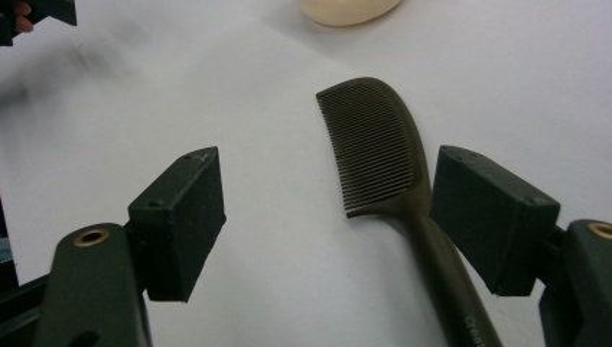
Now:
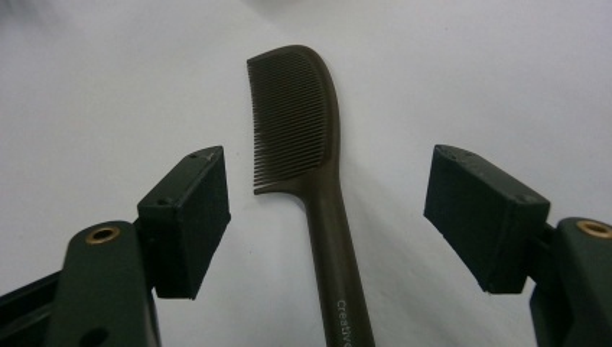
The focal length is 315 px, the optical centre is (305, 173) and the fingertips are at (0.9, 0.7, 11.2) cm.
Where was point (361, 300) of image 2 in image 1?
[485, 317]
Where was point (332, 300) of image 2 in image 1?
[460, 317]
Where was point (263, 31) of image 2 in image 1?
[329, 68]
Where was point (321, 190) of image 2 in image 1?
[418, 209]
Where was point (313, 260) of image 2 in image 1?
[423, 281]
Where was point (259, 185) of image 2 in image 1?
[350, 209]
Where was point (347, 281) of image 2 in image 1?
[468, 299]
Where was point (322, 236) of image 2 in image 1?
[431, 254]
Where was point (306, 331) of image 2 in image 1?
out of view
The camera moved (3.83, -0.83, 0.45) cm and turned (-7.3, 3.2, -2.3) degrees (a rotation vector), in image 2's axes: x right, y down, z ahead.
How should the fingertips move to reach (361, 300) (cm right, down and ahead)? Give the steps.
Same point in image 1: (485, 317)
Lens distortion: small
With the camera's turn undone = (485, 317) rotated by (7.3, -3.2, 2.3) degrees = (450, 274)
Disparity in x = 450 - 361 = 89 px
Pixels from centre = 450 - 305 = 145 px
Depth = (focal length * move right - pixels from centre * move ahead) / disparity = (315 * 3.83 - 145 * 0.45) / 89 = (1206.45 - 65.25) / 89 = 1141.2 / 89 = 12.8 cm
Right of the camera = (x - centre x) * depth / focal length = (361 - 305) * 12.8 / 315 = 2.3 cm
Down from the camera = (y - centre y) * depth / focal length = (300 - 173) * 12.8 / 315 = 5.2 cm
Offset = (right, down, depth) - fingertips = (2.3, 5.2, 12.8) - (0.9, 0.7, 11.2) = (1.4, 4.5, 1.6) cm
Is that point where the fingertips would close? no
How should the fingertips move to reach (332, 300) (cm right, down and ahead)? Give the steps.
Same point in image 1: (460, 317)
Lens distortion: small
With the camera's turn undone = (460, 317) rotated by (7.3, -3.2, 2.3) degrees = (427, 273)
Disparity in x = 427 - 332 = 95 px
Pixels from centre = 427 - 305 = 122 px
Depth = (focal length * move right - pixels from centre * move ahead) / disparity = (315 * 3.83 - 122 * 0.45) / 95 = (1206.45 - 54.9) / 95 = 1151.55 / 95 = 12.1 cm
Right of the camera = (x - centre x) * depth / focal length = (332 - 305) * 12.1 / 315 = 1.0 cm
Down from the camera = (y - centre y) * depth / focal length = (300 - 173) * 12.1 / 315 = 4.9 cm
Offset = (right, down, depth) - fingertips = (1.0, 4.9, 12.1) - (0.9, 0.7, 11.2) = (0.1, 4.2, 0.9) cm
Is that point where the fingertips would close? no
